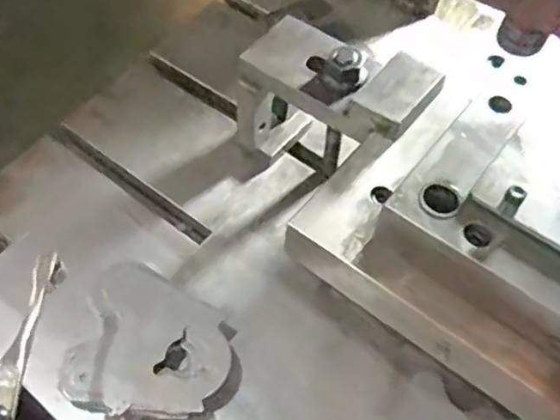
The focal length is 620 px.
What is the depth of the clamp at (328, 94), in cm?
64.2
